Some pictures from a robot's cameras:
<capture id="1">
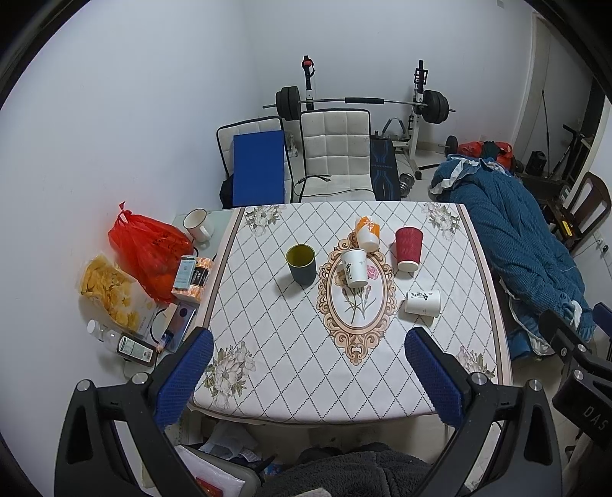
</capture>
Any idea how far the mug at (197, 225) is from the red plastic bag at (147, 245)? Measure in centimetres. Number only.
20.8
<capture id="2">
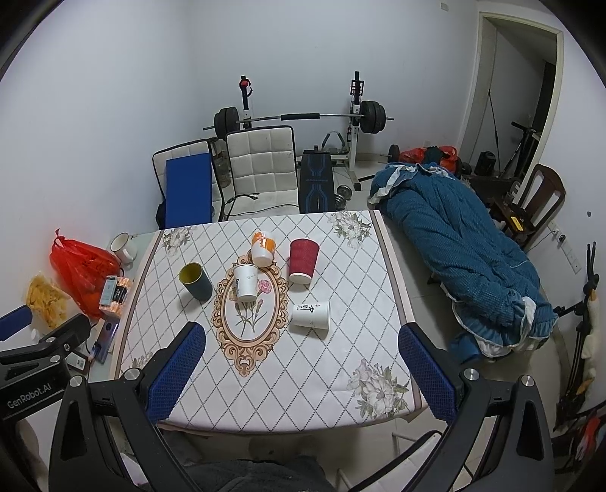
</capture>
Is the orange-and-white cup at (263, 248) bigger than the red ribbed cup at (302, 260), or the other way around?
red ribbed cup
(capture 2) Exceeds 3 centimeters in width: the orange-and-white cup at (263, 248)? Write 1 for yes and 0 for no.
1
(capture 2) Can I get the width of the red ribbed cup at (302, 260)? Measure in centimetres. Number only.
7.8
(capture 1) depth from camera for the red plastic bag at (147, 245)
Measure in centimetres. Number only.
59.6
